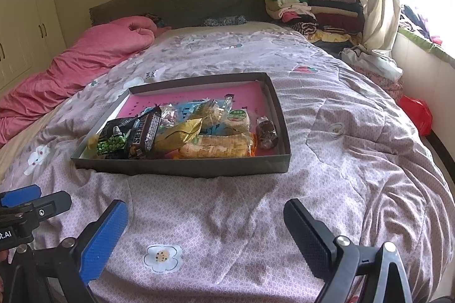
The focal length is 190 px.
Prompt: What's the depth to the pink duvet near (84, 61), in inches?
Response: 25.4 in

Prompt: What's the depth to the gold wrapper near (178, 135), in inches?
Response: 7.5 in

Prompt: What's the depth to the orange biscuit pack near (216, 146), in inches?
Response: 8.5 in

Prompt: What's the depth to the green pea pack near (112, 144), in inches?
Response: 9.0 in

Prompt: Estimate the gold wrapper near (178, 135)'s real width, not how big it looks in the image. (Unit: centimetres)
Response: 2.4 cm

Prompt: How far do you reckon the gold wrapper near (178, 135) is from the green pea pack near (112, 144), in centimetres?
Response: 10.1 cm

